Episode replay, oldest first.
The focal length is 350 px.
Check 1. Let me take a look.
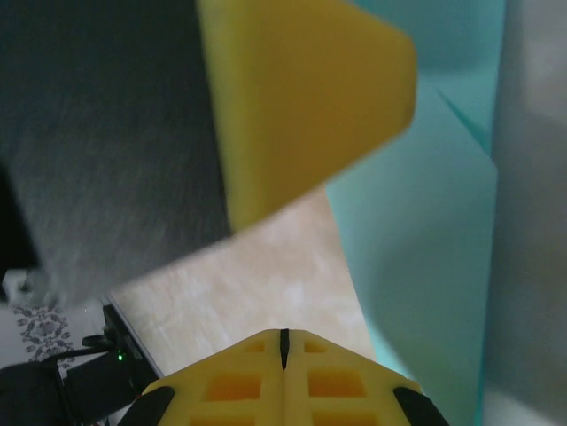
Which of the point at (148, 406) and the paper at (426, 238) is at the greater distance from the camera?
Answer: The paper at (426, 238)
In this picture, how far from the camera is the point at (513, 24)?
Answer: ~6.7 centimetres
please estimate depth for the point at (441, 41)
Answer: ~7.8 centimetres
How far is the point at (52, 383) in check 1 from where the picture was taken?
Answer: ~33.5 centimetres
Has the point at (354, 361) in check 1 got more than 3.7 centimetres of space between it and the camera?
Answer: Yes
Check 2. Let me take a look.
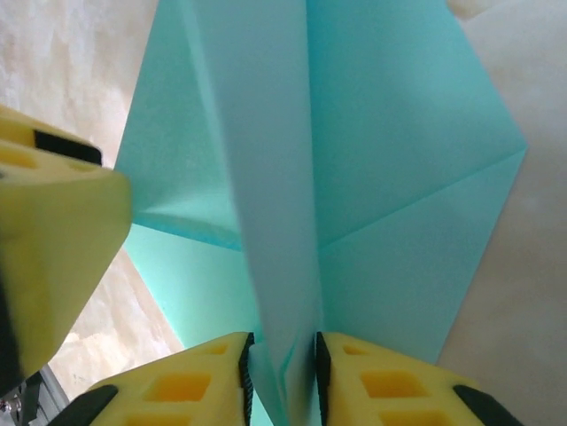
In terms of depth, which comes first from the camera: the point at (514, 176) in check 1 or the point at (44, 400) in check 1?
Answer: The point at (514, 176) in check 1
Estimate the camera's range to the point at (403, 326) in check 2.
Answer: ~8.7 centimetres
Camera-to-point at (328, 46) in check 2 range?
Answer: ~8.9 centimetres
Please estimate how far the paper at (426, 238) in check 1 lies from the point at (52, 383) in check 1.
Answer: ~39.1 centimetres
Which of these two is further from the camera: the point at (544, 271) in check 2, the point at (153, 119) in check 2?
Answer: The point at (153, 119) in check 2
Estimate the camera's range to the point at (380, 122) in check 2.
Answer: ~8.5 centimetres
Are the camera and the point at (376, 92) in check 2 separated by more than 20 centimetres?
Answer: No
